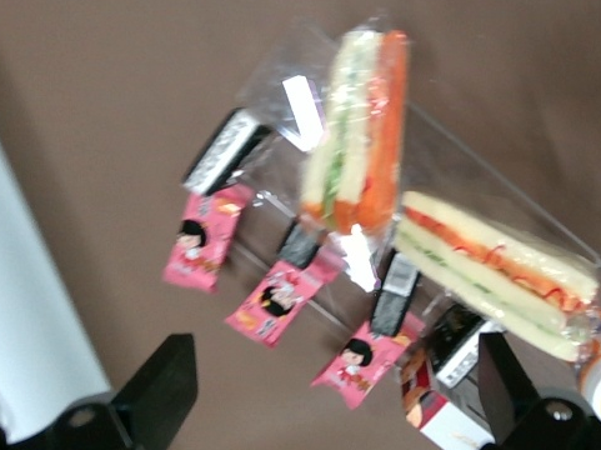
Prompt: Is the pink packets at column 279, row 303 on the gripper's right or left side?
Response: Left, I think.

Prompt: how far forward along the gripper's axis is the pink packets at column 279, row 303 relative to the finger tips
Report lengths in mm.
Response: 303 millimetres.

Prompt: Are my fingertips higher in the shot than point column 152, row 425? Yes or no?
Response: Yes.

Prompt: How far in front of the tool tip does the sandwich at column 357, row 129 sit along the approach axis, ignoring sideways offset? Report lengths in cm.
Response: 14 centimetres in the pointing direction.

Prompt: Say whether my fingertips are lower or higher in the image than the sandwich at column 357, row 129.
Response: In the image, the fingertips appear lower than the sandwich at column 357, row 129.

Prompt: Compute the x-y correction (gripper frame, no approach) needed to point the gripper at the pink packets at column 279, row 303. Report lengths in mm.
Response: Move the gripper 82 millimetres to the left and 114 millimetres down.

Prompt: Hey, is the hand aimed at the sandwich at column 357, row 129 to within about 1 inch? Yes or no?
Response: no

